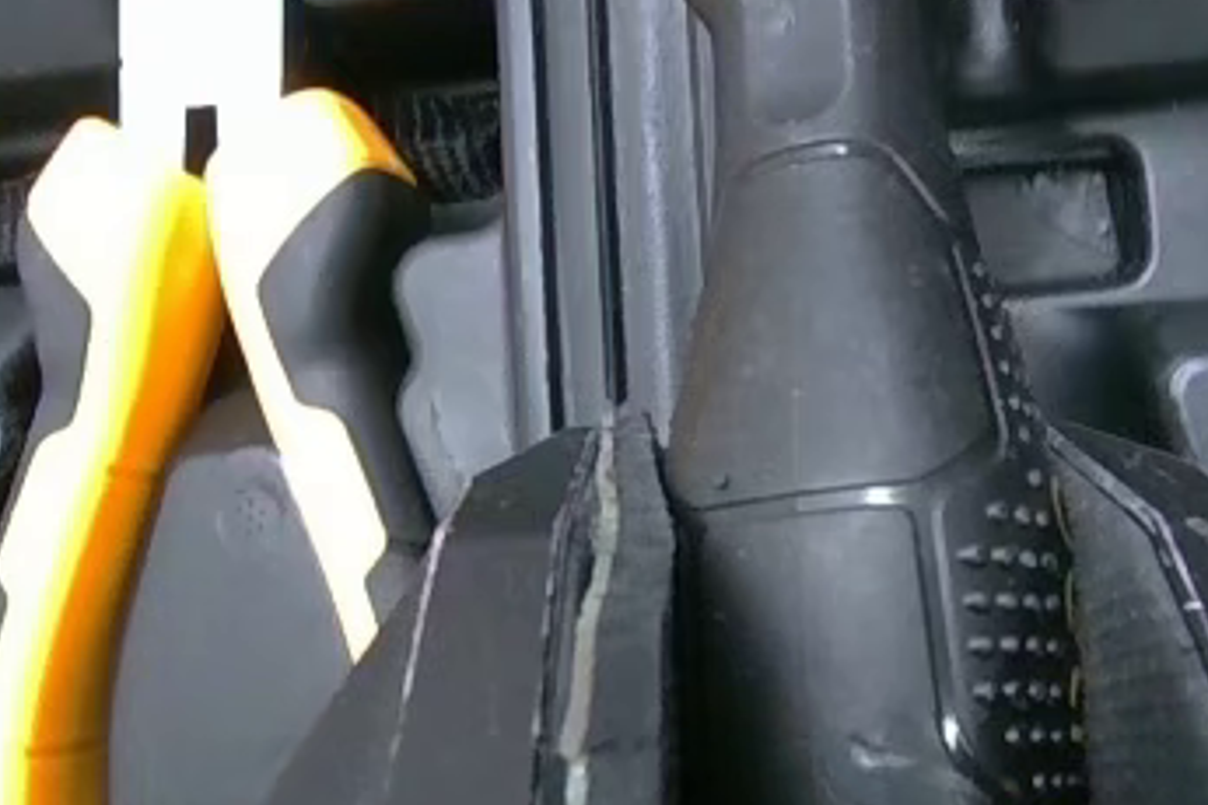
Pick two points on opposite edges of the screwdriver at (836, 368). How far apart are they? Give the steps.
Physical span ≈ 2.2 cm
Opposite edges: (687, 375), (1019, 361)
Span in the image = √((1019 - 687)² + (375 - 361)²) = 332 px
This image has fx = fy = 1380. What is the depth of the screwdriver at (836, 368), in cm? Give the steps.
Distance = focal length × physical span / span in the image = 1380 × 2.2 / 332 = 9.1 cm
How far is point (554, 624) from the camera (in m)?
0.07
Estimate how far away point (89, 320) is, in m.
0.13
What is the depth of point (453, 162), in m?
0.13
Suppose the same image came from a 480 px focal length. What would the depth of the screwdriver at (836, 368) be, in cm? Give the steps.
Distance = focal length × physical span / span in the image = 480 × 2.2 / 332 = 3.2 cm
